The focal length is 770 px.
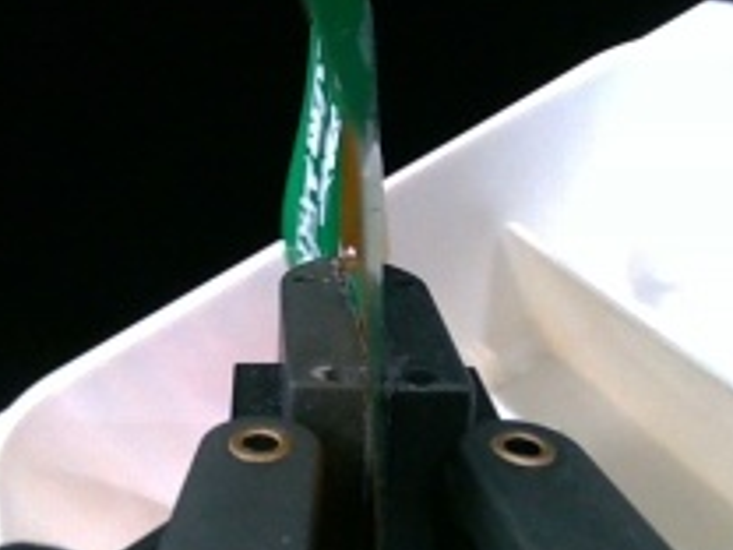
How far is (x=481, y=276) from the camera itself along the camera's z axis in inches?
10.03

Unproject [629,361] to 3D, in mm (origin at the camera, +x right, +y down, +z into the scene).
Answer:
(73, 24, 227)

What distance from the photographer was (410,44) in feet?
3.305

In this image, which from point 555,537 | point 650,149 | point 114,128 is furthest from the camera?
point 114,128

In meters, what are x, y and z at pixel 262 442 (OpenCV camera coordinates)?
(-0.010, 0.016, 0.072)

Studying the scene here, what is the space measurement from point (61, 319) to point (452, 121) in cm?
59.8

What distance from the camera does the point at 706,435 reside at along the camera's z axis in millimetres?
214

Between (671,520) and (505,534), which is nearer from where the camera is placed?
(505,534)

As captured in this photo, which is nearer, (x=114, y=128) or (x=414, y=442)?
(x=414, y=442)

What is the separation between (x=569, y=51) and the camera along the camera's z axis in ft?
3.673

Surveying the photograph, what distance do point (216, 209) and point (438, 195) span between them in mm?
718

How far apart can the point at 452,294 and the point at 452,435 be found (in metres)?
0.179

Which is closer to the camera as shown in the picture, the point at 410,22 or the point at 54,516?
the point at 54,516

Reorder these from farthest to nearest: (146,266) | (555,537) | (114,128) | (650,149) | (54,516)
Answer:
1. (146,266)
2. (114,128)
3. (650,149)
4. (54,516)
5. (555,537)

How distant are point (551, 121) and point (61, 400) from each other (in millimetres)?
166

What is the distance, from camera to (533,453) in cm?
7.4

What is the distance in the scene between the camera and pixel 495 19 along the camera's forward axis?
3.419ft

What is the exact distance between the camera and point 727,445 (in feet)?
0.682

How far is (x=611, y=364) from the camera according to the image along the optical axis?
239 millimetres

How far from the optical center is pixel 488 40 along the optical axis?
1055 millimetres

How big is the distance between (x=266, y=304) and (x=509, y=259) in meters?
0.083

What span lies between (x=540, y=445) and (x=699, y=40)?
1.279 feet

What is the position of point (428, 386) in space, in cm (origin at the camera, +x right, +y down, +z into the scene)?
(0.6, 1.1, 7.5)
